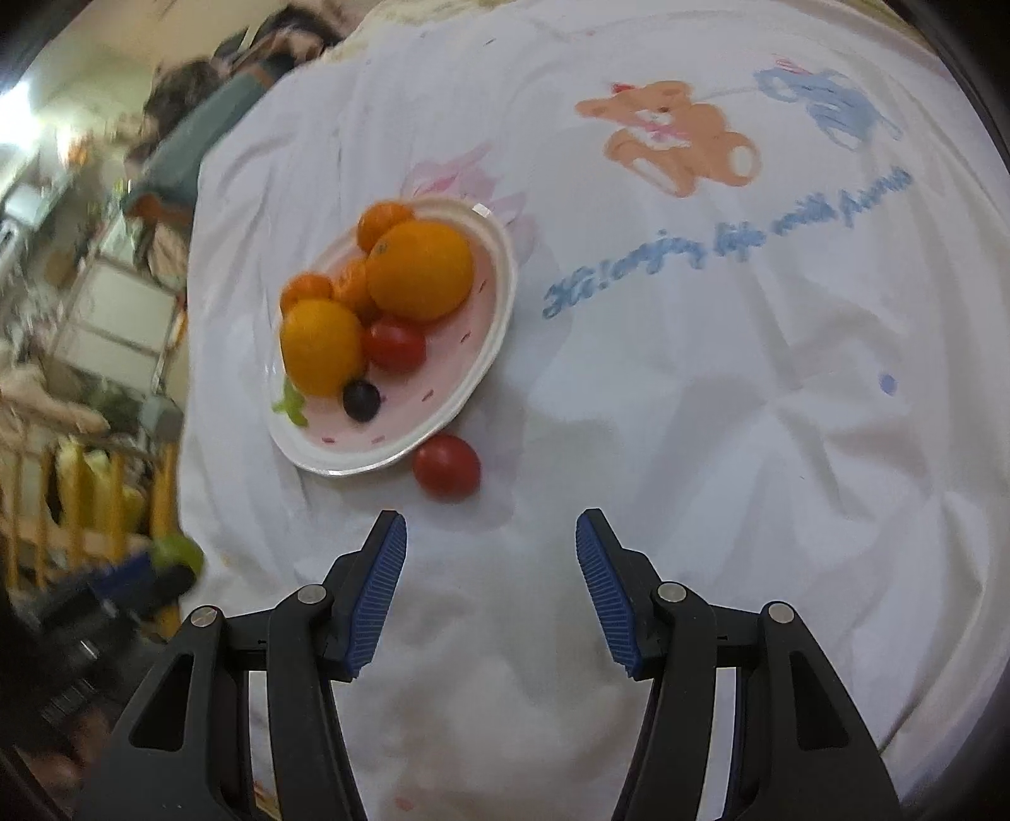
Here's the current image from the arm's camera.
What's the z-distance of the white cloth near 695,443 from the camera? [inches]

Close to 5.5 in.

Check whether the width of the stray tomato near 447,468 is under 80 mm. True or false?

True.

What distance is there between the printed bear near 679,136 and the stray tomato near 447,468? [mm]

That's roughly 248 mm.

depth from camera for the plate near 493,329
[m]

Roughly 0.188 m.

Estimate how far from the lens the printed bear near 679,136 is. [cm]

Roughly 17.8 cm.

